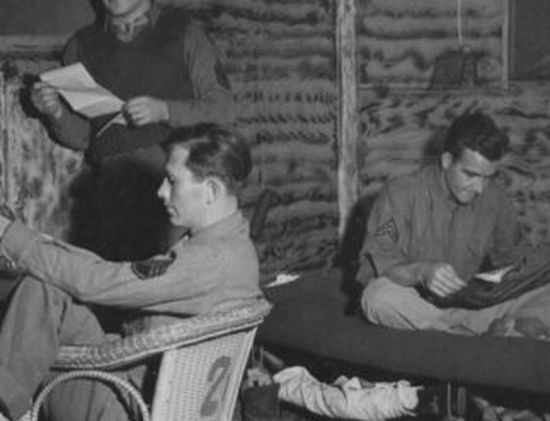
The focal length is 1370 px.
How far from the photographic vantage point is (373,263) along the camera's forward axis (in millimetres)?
6989

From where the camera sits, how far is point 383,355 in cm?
665

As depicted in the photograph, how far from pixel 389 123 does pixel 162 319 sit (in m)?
4.34

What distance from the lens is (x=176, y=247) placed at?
15.5 feet

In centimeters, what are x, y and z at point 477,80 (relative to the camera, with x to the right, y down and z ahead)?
(122, -78, 836)

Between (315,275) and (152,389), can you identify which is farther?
(315,275)

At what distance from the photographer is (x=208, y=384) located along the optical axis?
4538 mm

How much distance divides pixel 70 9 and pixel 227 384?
127 inches

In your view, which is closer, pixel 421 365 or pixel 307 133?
pixel 421 365

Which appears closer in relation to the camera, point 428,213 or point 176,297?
point 176,297

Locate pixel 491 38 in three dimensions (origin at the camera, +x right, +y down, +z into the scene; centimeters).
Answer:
(129, -103, 829)

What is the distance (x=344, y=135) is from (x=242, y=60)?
98 cm

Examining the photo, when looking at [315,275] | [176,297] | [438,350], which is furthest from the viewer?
[315,275]

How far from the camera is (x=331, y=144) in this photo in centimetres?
879

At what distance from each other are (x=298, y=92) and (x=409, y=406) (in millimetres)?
2555

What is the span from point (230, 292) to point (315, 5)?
4.29m

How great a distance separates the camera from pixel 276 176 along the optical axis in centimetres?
845

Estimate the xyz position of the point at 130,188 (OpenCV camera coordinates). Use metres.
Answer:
(-0.73, -0.11, 6.91)

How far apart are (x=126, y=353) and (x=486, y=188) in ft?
10.8

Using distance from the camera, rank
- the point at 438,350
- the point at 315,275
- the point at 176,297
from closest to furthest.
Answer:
the point at 176,297, the point at 438,350, the point at 315,275

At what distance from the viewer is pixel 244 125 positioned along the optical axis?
822cm

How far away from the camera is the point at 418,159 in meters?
8.67

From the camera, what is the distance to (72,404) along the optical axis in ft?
15.1
